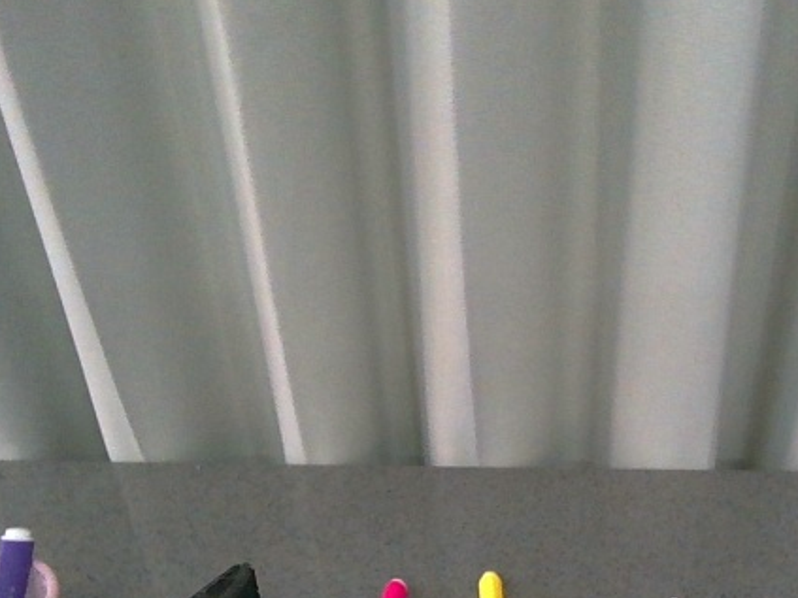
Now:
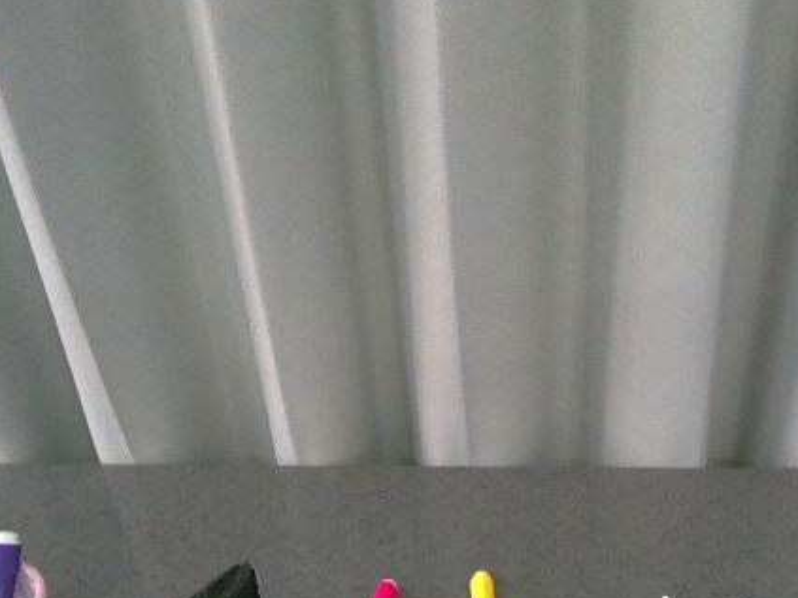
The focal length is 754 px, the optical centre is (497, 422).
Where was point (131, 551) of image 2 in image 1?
[140, 549]
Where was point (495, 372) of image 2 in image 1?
[504, 372]
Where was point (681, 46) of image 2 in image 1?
[695, 47]
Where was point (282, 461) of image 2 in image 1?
[290, 459]
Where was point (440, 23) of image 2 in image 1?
[453, 23]
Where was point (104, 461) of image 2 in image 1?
[114, 458]
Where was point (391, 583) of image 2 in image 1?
[400, 583]
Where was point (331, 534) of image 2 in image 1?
[339, 533]
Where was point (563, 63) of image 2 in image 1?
[575, 63]
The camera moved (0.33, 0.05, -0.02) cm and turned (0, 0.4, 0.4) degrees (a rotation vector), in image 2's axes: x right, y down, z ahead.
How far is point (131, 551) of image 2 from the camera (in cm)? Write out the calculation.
Same point in image 1: (140, 549)
Lens distortion: small
Without the rotation = (140, 549) rotated by (0, -0.4, -0.4) degrees = (134, 552)
Disparity in x = 134 − 131 = 3 px, too small to triangulate
Depth by eye ≈ 57.2 cm
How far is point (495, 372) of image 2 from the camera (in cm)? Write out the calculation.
Same point in image 1: (504, 372)
Lens distortion: small
Without the rotation = (504, 372) rotated by (0, -0.4, -0.4) degrees = (498, 372)
Disparity in x = 498 − 495 = 3 px, too small to triangulate
Depth by eye ≈ 63.2 cm
